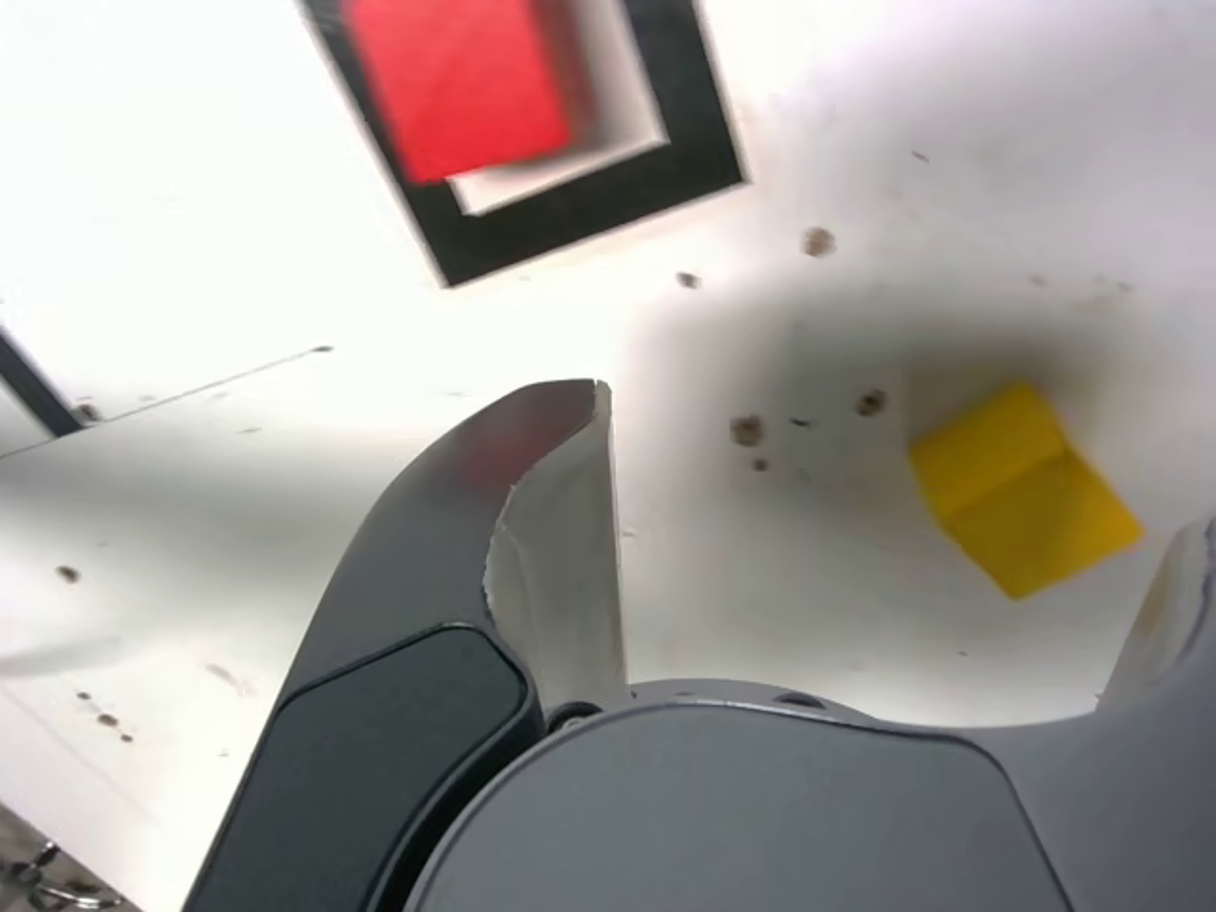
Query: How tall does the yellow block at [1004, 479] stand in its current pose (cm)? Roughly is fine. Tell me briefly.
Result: I'd say 4 centimetres.
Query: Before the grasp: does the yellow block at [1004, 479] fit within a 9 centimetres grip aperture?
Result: Yes
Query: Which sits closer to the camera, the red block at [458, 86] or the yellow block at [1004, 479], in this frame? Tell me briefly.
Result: That would be the red block.
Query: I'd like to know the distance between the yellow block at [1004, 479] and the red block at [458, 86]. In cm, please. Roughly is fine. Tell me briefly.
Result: About 17 centimetres.
